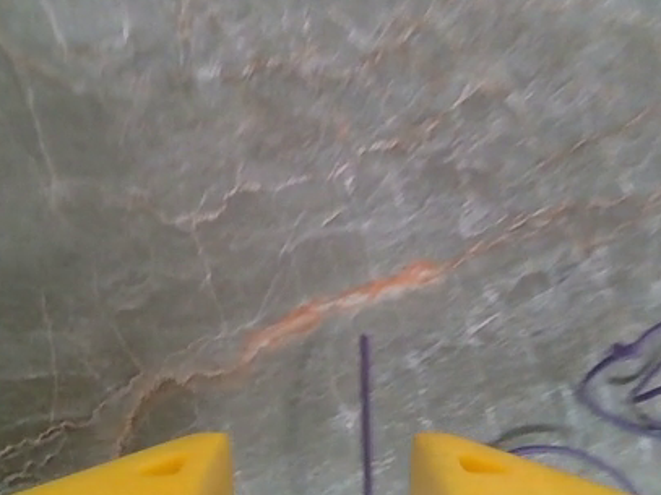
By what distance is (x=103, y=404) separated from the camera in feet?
0.396

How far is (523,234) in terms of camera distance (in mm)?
172

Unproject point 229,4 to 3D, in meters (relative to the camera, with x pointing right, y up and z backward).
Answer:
(-0.022, 0.053, -0.137)

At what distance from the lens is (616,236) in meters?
0.189

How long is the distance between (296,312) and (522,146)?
0.261 feet

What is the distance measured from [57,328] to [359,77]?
0.285 feet

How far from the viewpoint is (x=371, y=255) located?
150 millimetres

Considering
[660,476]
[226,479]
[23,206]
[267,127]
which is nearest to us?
[226,479]

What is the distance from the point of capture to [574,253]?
0.180m

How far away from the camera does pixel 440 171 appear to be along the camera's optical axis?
0.526ft

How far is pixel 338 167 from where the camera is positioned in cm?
14.7

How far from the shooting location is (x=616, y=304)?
0.613 feet

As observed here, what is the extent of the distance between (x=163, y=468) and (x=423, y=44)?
0.395 ft

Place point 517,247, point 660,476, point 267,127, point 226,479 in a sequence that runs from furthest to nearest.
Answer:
1. point 660,476
2. point 517,247
3. point 267,127
4. point 226,479

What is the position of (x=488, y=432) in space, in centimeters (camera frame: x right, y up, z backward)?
(4.0, -4.6, -16.3)

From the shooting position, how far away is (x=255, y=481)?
0.440 ft

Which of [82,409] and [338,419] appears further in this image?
[338,419]

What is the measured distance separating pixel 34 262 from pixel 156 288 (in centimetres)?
2.3

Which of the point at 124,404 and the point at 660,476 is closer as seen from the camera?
the point at 124,404

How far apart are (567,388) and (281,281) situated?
8.9 centimetres

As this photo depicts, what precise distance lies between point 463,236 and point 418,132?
0.094ft

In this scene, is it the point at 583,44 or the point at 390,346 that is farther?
the point at 583,44

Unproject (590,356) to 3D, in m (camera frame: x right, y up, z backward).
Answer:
(0.073, -0.030, -0.181)
